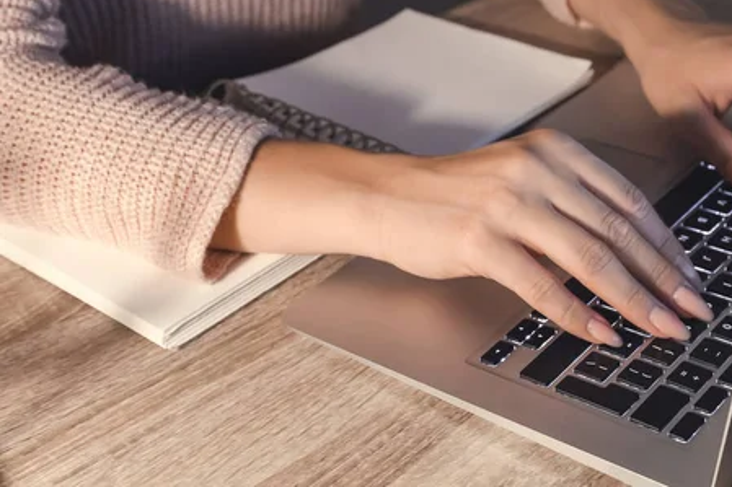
Operator: How far does the laptop key at pixel x=599, y=394 extend at its longest?
1. 6 cm
2. 3 cm
Robot: 2
Operator: distance from camera to the laptop key at pixel x=599, y=394?
1. 38 cm
2. 72 cm
Robot: 2
Operator: Based on this photo, what's the distance between the laptop keyboard at pixel x=664, y=362 and the notepad at pixel x=426, y=85?
1. 70 cm
2. 43 cm
3. 27 cm
Robot: 3
Operator: the depth at the laptop keyboard at pixel x=664, y=362?
1. 73 cm
2. 137 cm
Robot: 1
